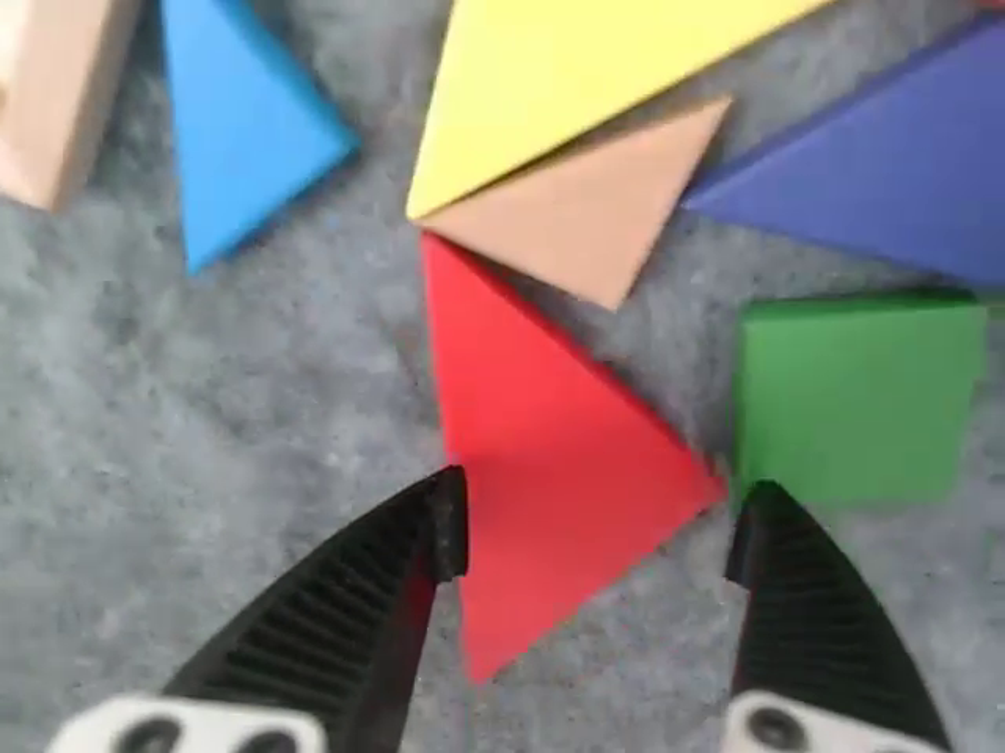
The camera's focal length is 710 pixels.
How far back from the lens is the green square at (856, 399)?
132 millimeters.

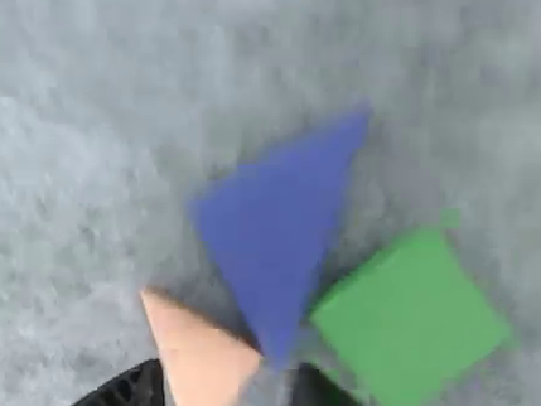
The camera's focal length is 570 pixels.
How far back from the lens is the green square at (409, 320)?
139 millimeters.

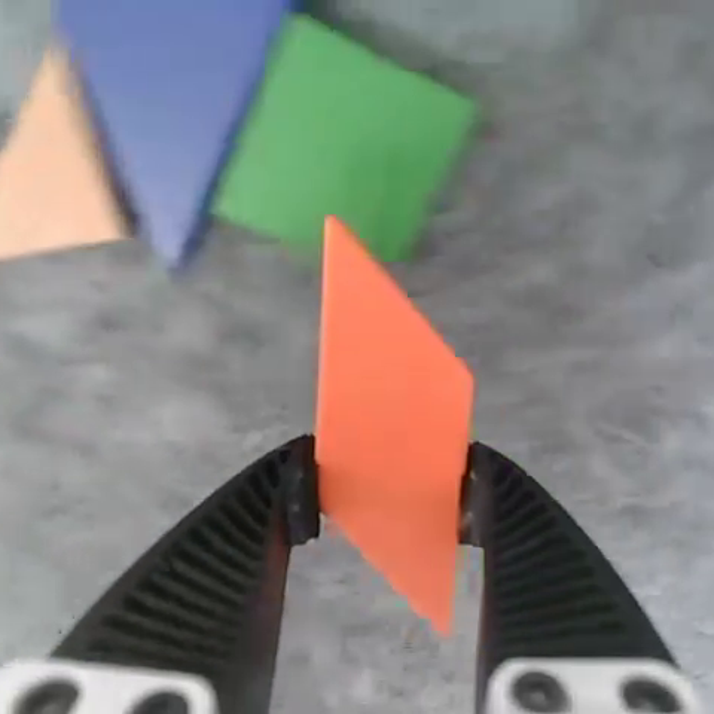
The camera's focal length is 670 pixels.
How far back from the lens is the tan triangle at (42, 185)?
129 millimeters.

